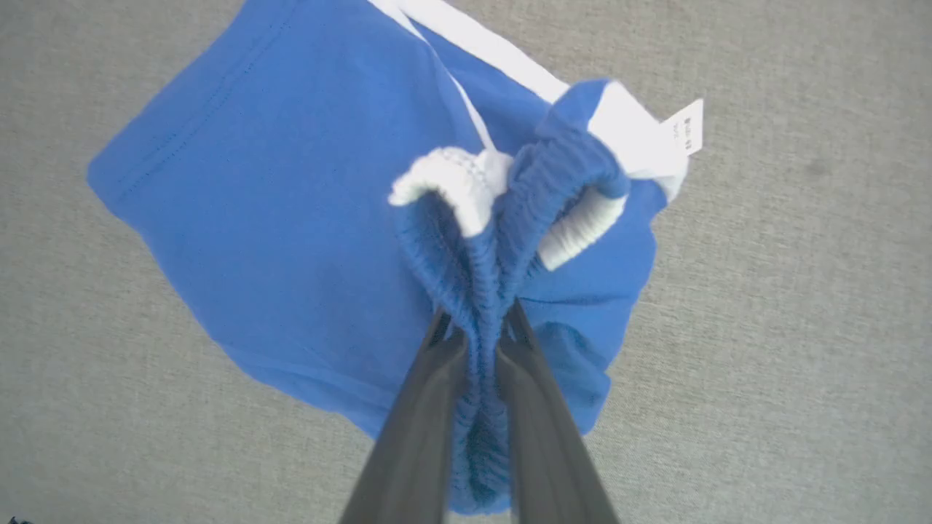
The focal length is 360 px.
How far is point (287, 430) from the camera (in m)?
0.17
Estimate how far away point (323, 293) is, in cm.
15.1
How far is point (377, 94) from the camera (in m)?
0.15
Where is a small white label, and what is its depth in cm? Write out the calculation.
Position in the image: (689, 127)
Endpoints: (680, 110), (702, 141)
Size in the image = √((702 - 680)² + (141 - 110)²) = 38 px
True size ≈ 1.7 cm
Depth = focal length · true size / size in the image = 360 · 1.7 / 38 = 16.1 cm
